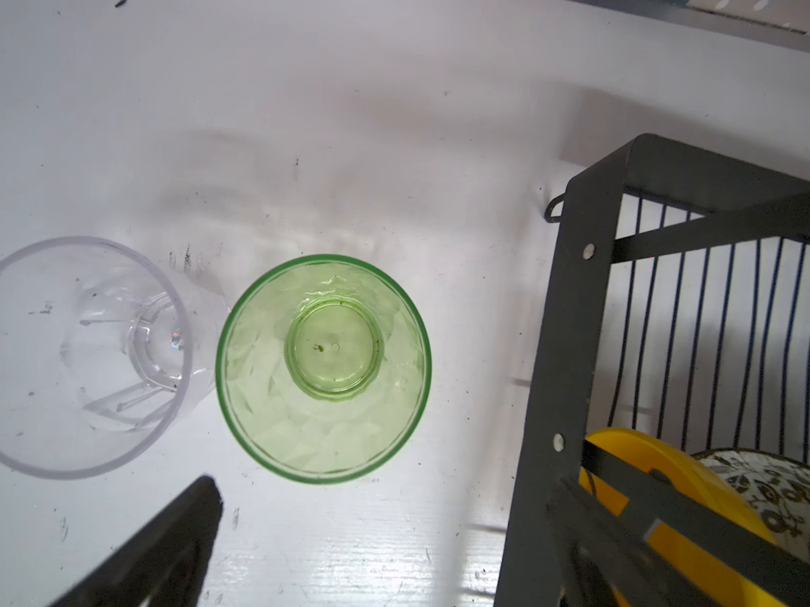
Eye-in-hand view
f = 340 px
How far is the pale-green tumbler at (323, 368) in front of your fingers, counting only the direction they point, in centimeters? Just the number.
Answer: 11.8
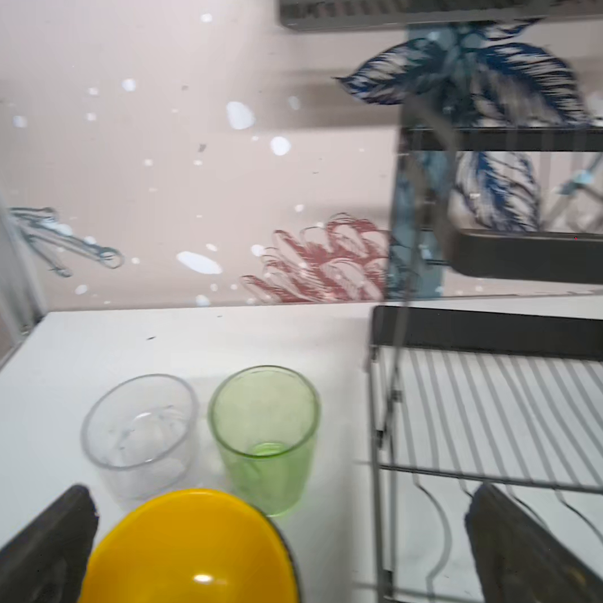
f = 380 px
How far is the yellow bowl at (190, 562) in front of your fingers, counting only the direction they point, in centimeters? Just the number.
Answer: 6.5
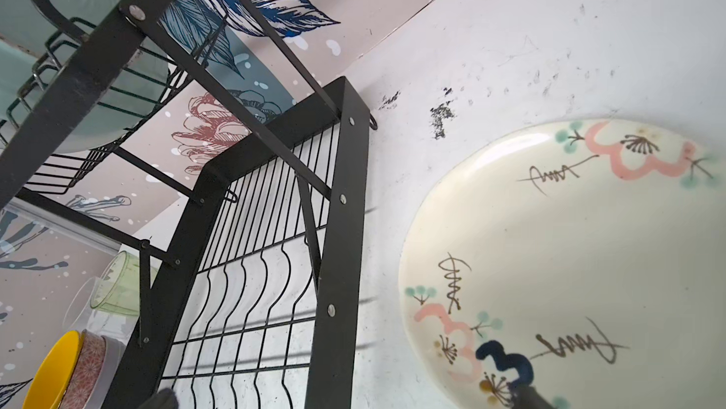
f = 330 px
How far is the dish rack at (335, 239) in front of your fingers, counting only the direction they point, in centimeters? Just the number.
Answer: 16.7
